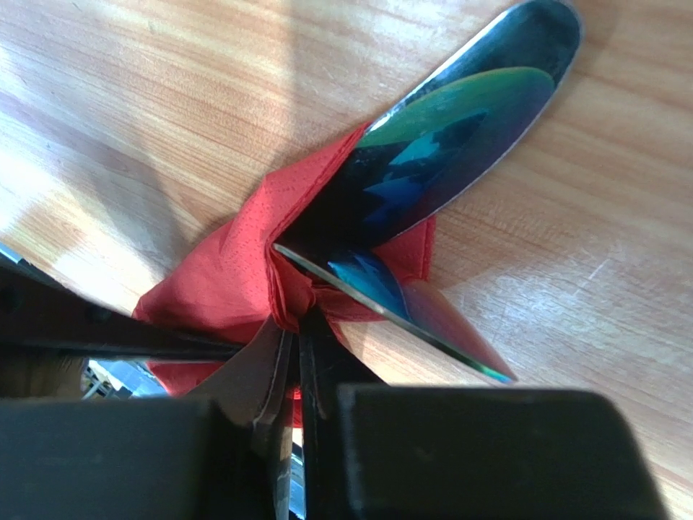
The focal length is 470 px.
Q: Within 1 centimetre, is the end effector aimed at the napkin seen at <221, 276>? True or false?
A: false
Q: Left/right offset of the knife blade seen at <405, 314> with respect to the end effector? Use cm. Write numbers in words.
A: right: two centimetres
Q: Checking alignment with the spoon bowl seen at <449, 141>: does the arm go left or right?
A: right
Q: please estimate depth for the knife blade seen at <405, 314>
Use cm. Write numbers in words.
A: nine centimetres
